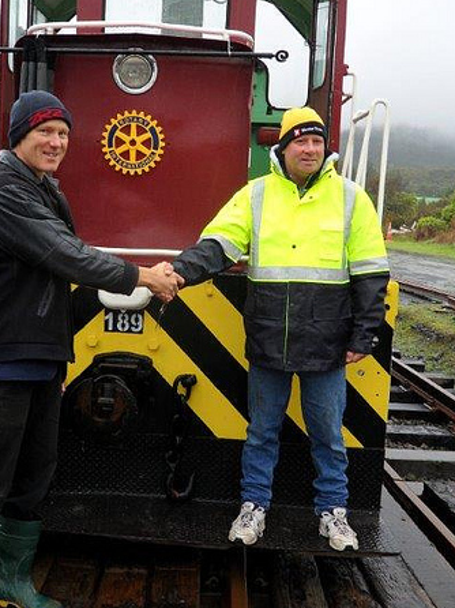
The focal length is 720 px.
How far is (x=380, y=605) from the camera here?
3040mm

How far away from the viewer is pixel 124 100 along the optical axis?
3593 mm

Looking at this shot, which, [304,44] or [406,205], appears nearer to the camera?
[304,44]

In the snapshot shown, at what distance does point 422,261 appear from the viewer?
2142 centimetres

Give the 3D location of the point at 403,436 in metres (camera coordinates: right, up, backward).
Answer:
(1.23, -0.93, -5.21)

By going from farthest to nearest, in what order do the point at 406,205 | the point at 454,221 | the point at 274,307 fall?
1. the point at 406,205
2. the point at 454,221
3. the point at 274,307

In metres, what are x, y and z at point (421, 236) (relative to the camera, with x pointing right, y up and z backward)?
(8.52, 2.98, -32.12)

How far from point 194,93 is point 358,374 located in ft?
5.27

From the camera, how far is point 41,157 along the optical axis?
2.54 m

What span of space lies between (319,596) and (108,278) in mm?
1582

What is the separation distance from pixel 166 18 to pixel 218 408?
2267mm

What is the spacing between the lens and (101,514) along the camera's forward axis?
3.13m

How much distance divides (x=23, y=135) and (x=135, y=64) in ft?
4.04

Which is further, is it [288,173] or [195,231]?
[195,231]

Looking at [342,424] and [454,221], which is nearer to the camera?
[342,424]

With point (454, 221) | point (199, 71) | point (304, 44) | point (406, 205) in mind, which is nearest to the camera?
point (199, 71)

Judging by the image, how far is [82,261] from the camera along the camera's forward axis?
2451 millimetres

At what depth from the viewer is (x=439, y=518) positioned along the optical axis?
13.0 ft

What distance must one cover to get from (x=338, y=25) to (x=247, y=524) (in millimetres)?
2760

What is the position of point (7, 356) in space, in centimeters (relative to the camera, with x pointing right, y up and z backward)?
(-76, -18, -248)

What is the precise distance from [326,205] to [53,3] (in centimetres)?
260

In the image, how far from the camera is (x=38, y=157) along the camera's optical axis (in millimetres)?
2537

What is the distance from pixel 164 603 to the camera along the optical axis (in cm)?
289
